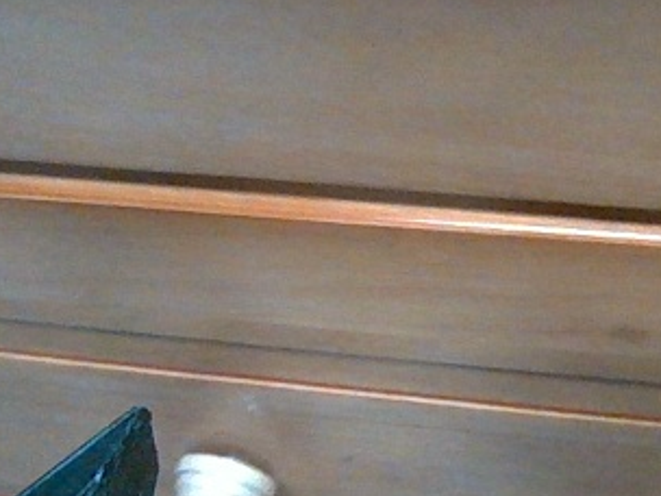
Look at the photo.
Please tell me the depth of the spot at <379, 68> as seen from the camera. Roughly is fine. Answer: 3 inches
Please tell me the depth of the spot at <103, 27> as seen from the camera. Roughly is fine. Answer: 3 inches
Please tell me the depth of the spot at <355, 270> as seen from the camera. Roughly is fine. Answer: 4 inches
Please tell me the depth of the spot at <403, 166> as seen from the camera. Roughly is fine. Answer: 3 inches
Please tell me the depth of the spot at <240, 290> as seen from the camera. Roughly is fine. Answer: 4 inches
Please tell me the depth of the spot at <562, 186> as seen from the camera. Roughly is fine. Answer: 3 inches
